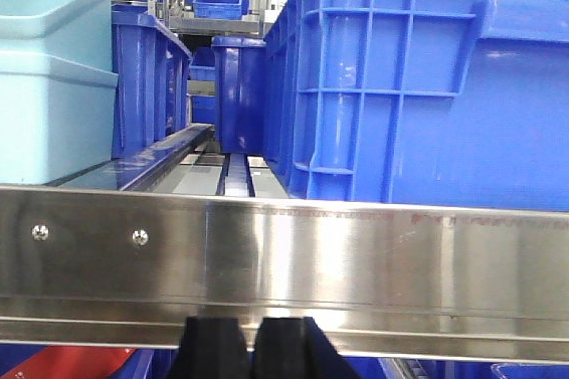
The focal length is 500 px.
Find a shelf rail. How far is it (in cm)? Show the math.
Position in the image: (247, 264)
Endpoints: (245, 325), (250, 200)
Size in the image = √((250 − 245)² + (325 − 200)²) = 125 px
True size ≈ 7.5 cm
Distance = focal length × true size / size in the image = 500 × 7.5 / 125 = 30.0 cm
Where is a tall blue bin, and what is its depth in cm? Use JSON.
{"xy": [418, 91], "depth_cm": 31.4}
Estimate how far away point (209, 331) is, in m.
0.104
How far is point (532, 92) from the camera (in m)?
0.323
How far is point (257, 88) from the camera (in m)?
0.780
